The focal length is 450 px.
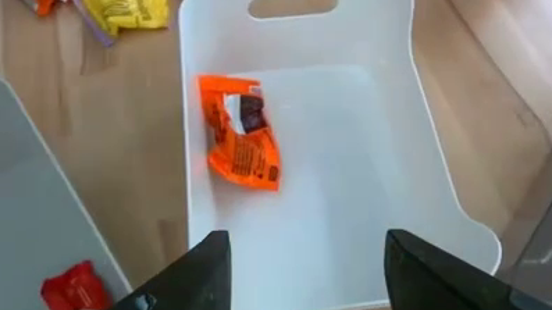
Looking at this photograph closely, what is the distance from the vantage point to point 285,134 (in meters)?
0.313

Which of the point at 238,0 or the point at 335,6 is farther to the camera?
the point at 335,6

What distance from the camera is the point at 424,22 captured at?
0.366m

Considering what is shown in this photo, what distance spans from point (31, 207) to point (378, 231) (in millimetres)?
220

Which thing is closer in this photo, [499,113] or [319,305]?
[319,305]

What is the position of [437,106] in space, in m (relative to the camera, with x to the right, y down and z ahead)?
(0.116, -0.035, 0.329)

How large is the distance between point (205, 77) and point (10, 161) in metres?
0.137

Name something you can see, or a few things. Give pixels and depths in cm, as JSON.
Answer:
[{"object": "white tray", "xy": [307, 14], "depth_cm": 30.9}]

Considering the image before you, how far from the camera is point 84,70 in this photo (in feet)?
1.125

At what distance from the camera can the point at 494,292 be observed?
0.074m

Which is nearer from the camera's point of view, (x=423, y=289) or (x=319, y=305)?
(x=423, y=289)

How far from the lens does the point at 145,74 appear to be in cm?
34.1

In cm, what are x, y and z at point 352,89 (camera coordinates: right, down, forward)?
(5.5, -4.7, 33.0)

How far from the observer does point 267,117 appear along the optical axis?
0.318 meters

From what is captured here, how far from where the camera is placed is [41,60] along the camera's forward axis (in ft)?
1.138

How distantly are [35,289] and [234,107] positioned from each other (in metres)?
0.162

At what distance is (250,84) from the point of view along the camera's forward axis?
304 mm

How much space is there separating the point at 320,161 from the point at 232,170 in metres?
0.064
